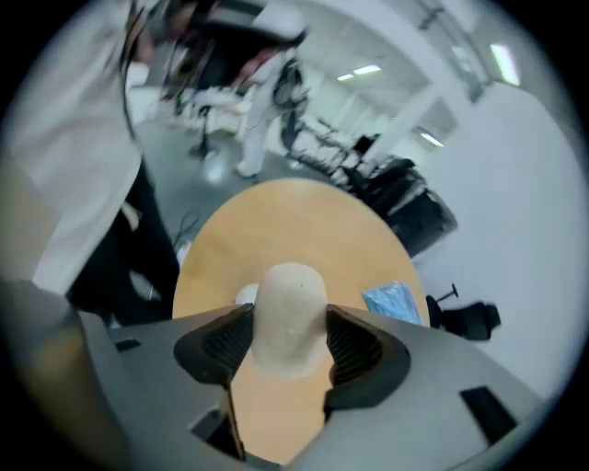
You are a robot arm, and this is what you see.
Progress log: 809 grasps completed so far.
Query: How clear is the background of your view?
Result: The background is rather blurry, though the room is brightly lit.
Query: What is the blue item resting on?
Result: The wooden table
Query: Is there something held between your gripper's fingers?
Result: Yes, a pale, rounded object
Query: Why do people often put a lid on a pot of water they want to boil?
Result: A lid traps heat, so the water boils faster.
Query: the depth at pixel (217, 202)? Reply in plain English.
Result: From the lens, pixel (217, 202) is about 1.27 m away.
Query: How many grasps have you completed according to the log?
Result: You have completed 809 grasps so far.
